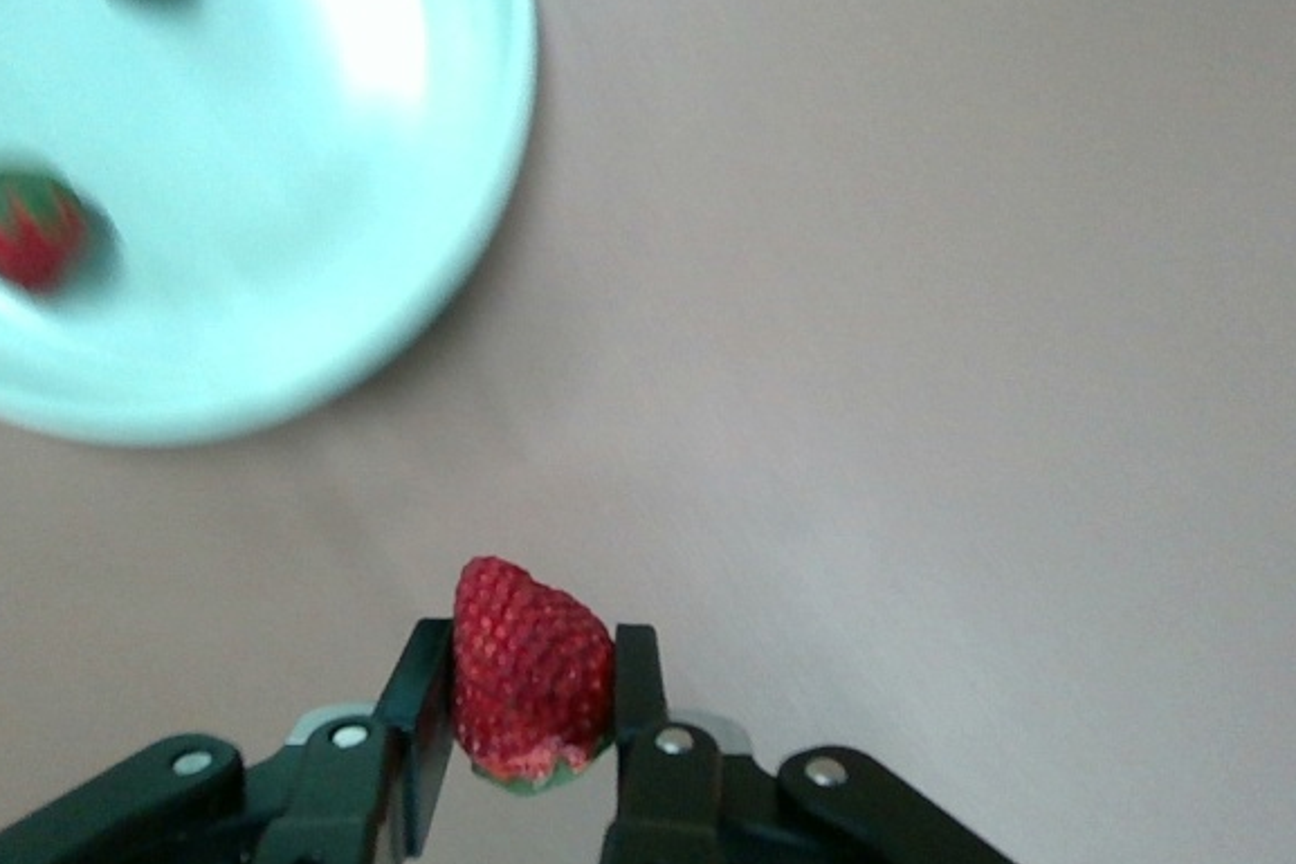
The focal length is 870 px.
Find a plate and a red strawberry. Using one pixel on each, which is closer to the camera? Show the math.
Plate: at (295, 133), depth: about 23.2 cm
Red strawberry: at (533, 654), depth: about 14.3 cm
Depths: 14.3 < 23.2
Answer: red strawberry
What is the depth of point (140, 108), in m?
0.230
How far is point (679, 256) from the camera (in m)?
0.244
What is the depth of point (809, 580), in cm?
25.7
